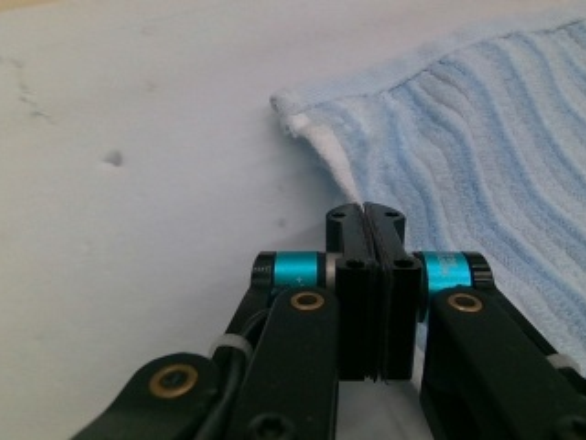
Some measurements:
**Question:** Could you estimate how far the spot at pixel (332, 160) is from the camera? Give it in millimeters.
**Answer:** 116

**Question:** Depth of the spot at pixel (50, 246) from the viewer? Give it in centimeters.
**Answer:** 11.8

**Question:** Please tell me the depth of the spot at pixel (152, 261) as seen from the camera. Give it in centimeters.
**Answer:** 11.6

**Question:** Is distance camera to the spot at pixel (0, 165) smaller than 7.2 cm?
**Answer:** No

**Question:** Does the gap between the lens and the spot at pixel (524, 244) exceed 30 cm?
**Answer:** No

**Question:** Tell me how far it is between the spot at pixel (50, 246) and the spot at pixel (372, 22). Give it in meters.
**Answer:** 0.151

